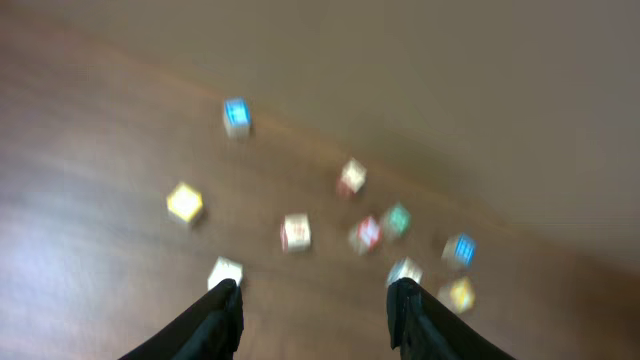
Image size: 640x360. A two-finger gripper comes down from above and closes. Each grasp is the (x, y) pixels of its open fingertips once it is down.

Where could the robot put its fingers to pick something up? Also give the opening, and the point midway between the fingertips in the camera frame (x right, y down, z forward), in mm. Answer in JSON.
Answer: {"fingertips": [[273, 237], [311, 239]], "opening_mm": 54, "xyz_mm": [-37, 77, 438]}

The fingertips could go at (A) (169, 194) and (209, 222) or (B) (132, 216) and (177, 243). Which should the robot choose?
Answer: A

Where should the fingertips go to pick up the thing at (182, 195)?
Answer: [[168, 200], [203, 224]]

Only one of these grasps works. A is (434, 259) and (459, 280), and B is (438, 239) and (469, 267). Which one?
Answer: B

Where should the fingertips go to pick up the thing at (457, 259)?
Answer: [[445, 237], [463, 273]]

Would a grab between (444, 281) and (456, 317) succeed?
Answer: Yes

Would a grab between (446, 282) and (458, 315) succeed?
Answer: Yes

